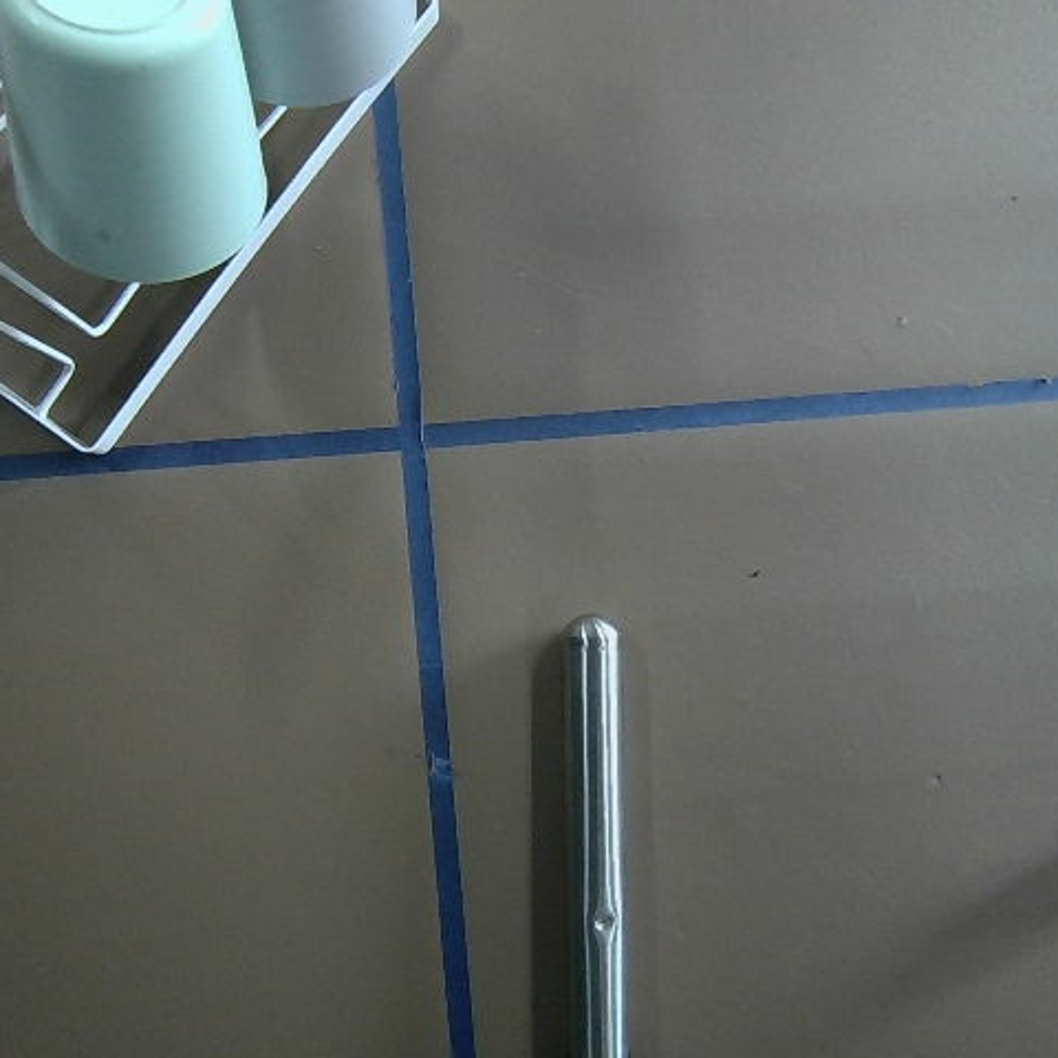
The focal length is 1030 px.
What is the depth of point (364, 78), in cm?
32.5
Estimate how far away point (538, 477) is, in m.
0.415
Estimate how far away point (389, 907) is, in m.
0.411
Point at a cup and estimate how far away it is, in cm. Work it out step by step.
Location: (135, 142)
Edges: (13, 149), (253, 119)
Size in the image = √((253 − 13)² + (149 − 119)²) = 242 px
Real size ≈ 6.7 cm
Depth = focal length × real size / size in the image = 1030 × 6.7 / 242 = 28.5 cm
